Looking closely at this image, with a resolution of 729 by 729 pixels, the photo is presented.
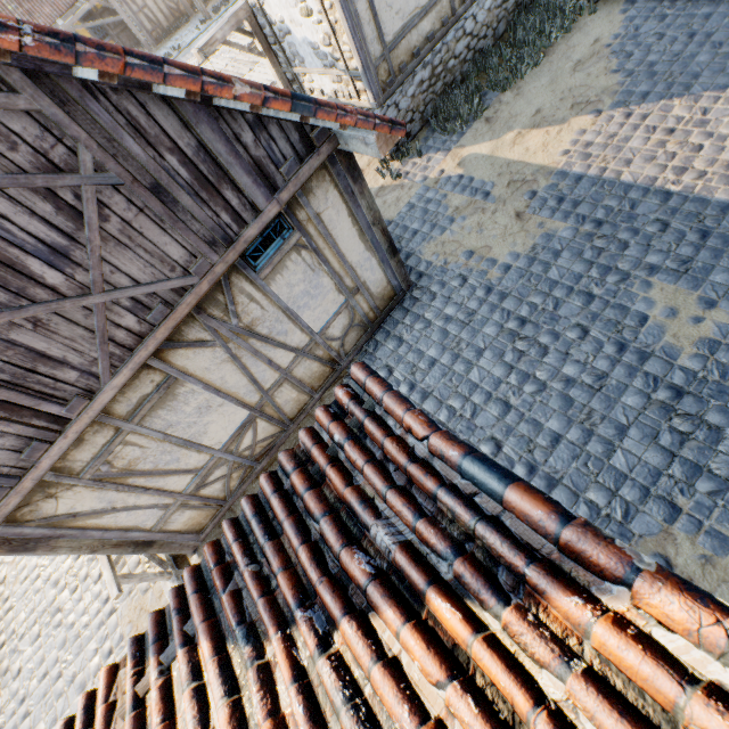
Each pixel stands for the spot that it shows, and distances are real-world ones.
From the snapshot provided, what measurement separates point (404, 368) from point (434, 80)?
21.5ft

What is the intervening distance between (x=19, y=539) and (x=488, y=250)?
23.9 ft

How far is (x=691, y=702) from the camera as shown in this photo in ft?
2.88

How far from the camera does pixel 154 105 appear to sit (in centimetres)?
272

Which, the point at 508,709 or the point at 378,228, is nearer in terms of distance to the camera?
the point at 508,709

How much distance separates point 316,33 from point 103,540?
9.22 metres

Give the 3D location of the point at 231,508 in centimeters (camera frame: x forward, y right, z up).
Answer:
(603, -219, -238)

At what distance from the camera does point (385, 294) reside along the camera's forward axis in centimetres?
614

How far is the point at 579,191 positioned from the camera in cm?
599

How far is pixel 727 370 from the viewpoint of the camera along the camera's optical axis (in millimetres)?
4211

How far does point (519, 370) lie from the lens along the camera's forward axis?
16.9 ft

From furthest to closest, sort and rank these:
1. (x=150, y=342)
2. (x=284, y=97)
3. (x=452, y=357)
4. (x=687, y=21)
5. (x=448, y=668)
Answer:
(x=687, y=21)
(x=452, y=357)
(x=150, y=342)
(x=284, y=97)
(x=448, y=668)

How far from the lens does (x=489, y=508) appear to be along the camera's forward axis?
4.83 ft

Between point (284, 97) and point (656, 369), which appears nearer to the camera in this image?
point (284, 97)

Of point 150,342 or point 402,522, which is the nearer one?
point 402,522

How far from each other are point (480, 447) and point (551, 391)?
1207 mm

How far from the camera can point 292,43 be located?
7.68 metres

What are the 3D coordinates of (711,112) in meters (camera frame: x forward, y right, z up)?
(5.66, 5.39, 3.92)

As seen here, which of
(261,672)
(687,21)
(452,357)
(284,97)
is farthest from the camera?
(687,21)

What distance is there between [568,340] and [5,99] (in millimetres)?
5900

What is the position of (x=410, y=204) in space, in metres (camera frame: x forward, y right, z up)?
(7.40, 0.94, 3.25)

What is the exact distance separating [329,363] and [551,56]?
801cm

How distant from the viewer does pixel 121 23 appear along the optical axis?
69.8 ft
